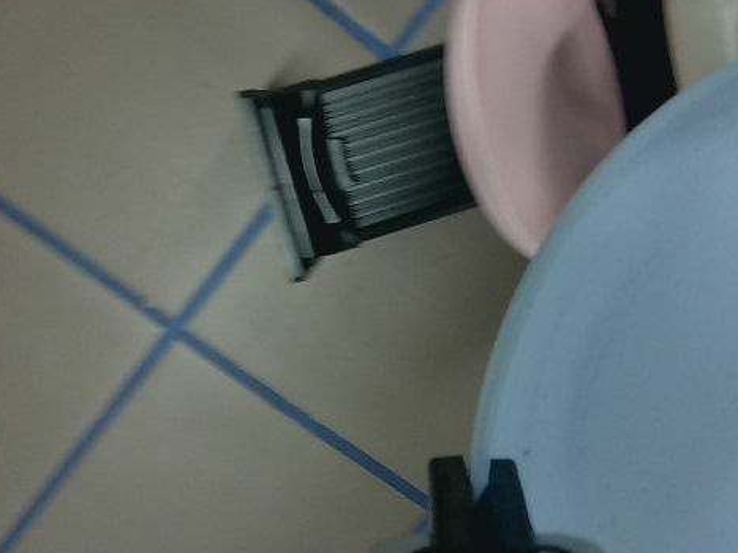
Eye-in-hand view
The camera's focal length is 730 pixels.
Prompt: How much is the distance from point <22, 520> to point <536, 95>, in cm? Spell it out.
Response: Forty-seven centimetres

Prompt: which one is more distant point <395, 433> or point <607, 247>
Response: Point <395, 433>

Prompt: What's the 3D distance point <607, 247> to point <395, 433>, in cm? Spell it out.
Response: Thirty-nine centimetres

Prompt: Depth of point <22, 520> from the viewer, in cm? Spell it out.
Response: Fifty-six centimetres

